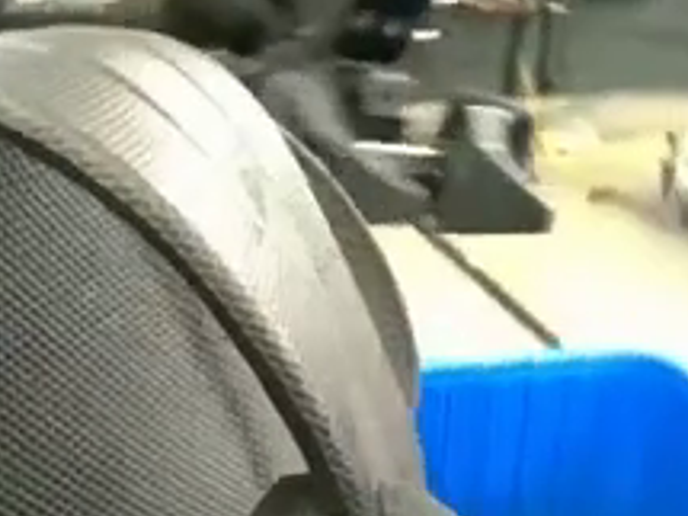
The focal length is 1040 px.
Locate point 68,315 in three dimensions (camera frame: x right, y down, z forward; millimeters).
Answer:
(-40, 8, 147)

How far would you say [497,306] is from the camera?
3691 millimetres

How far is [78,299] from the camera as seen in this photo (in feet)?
0.487

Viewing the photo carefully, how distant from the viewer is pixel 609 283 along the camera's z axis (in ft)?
12.876

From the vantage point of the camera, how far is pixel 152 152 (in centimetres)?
9.9

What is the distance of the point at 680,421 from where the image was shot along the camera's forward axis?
2.579 feet

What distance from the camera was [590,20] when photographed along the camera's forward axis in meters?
5.537

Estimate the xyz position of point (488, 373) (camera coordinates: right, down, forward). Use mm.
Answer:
(106, 87, 787)

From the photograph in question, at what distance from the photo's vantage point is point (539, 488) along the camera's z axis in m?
0.825

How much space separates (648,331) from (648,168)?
1942mm

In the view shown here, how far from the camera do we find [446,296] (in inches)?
147.81

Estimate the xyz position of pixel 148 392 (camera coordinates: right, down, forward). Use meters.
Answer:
(-0.029, 0.020, 0.150)

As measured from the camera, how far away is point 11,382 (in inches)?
5.55
